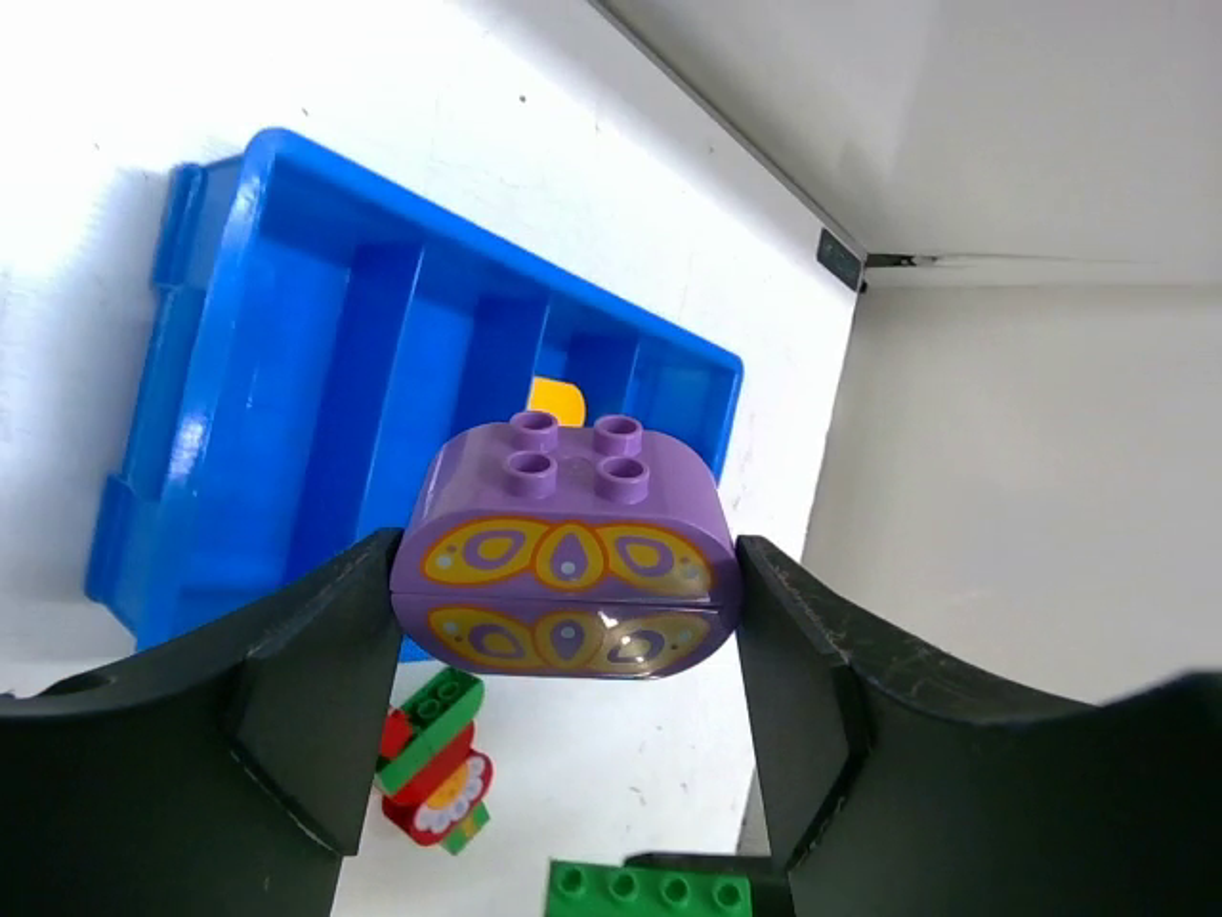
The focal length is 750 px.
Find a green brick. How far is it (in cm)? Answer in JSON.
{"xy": [583, 889], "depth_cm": 22.7}
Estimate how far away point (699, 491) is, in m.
0.138
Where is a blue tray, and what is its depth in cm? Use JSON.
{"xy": [346, 325], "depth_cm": 36.8}
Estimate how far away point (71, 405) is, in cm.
29.9
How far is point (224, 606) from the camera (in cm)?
33.5
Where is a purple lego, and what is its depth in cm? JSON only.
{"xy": [566, 553], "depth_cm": 12.7}
